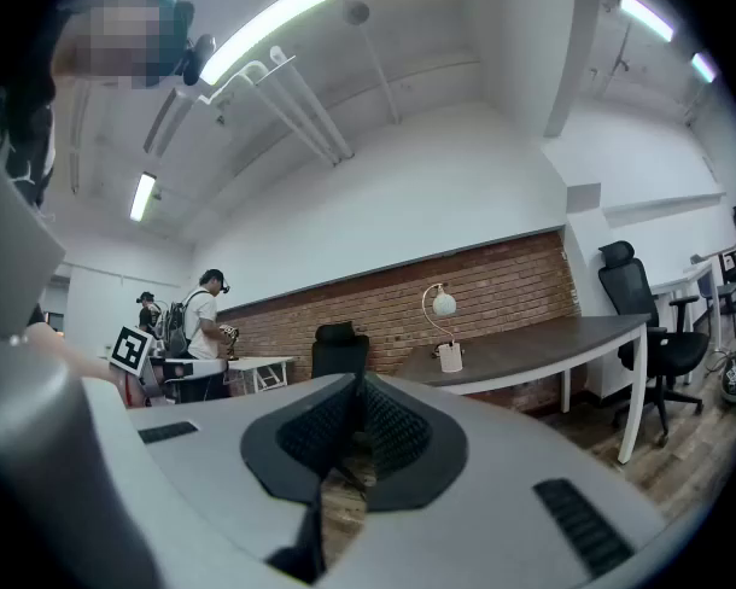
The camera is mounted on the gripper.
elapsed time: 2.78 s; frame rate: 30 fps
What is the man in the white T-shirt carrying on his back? A backpack.
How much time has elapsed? 2.78 s
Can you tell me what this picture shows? It's a wide fisheye view from a gripper in an office-like room, with a desk, a lamp, black chairs, a partly brick wall and people wearing headgear in the background.
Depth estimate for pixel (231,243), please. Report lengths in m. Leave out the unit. 2.44
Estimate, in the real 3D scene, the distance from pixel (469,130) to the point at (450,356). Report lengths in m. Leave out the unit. 2.06
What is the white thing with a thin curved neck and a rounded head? It's a desk lamp.
